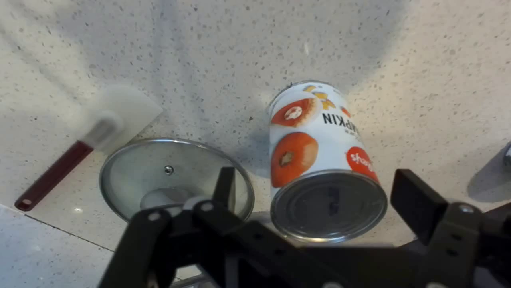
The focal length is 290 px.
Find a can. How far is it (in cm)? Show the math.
Position in the image: (325, 148)
Edge pixels: (270, 182), (363, 144)
Size in the image = sqrt((363 - 270)**2 + (182 - 144)**2) = 100 px
Actual size ~ 6.6 cm
Depth = focal length * actual size / size in the image = 290 * 6.6 / 100 = 19.1 cm
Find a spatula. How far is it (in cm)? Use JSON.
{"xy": [56, 174], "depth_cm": 32.2}
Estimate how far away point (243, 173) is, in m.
0.329
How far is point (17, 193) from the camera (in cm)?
35.1
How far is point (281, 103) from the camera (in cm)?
24.4
